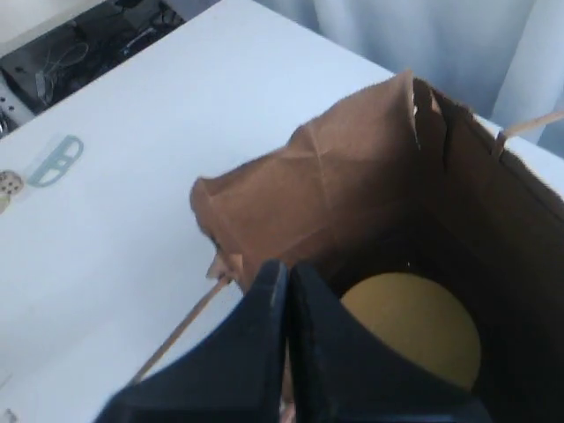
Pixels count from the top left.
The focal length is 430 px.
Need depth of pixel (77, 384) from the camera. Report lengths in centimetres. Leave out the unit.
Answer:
47
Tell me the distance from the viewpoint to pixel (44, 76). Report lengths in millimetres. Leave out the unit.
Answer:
2512
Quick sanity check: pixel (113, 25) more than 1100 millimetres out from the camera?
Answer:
yes
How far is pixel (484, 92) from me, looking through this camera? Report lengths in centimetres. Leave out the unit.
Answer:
66
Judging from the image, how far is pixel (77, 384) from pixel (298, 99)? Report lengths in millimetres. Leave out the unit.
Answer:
464
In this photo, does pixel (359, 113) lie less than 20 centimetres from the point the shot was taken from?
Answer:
no
